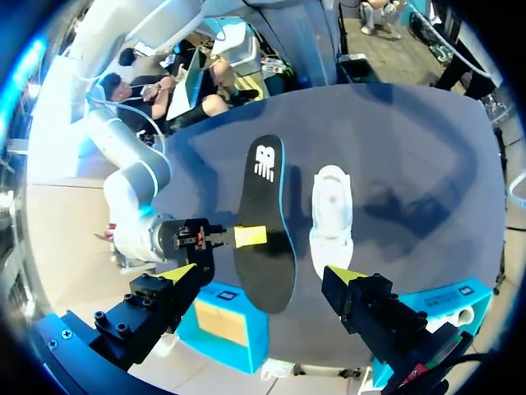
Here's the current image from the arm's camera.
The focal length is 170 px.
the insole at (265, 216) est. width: 2.5 in
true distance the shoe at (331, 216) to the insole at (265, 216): 7.4 in
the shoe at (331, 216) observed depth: 13.7 in
